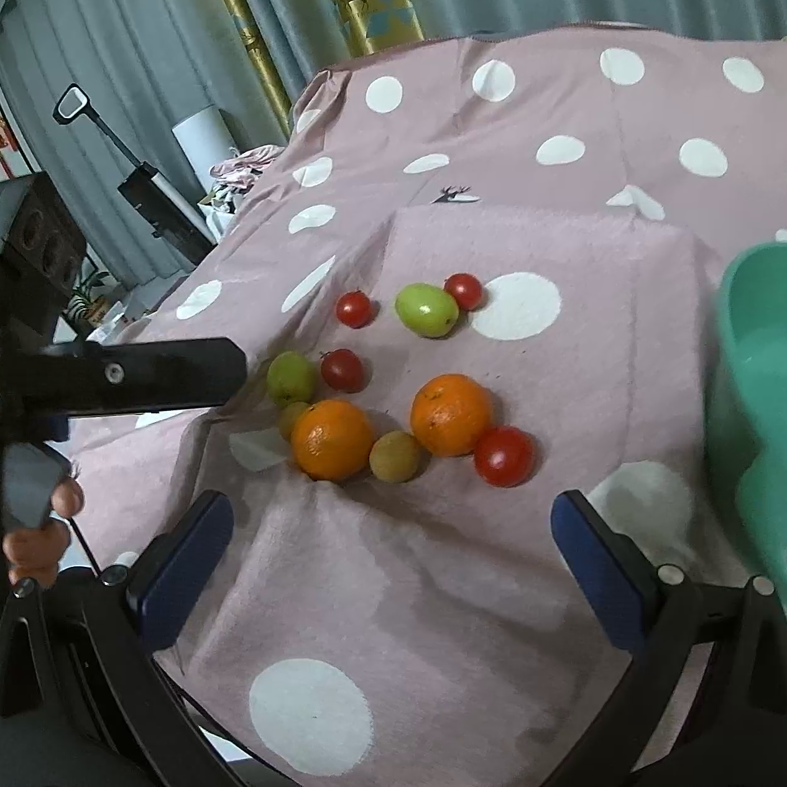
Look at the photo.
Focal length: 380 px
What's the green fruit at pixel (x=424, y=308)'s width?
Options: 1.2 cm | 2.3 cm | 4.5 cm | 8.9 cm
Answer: 4.5 cm
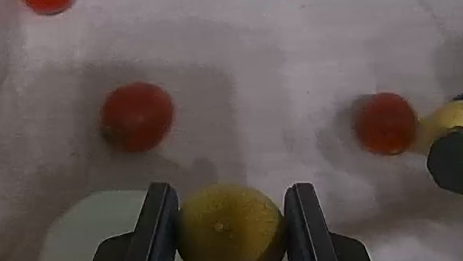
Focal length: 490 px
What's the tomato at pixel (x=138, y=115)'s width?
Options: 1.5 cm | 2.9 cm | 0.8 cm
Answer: 2.9 cm
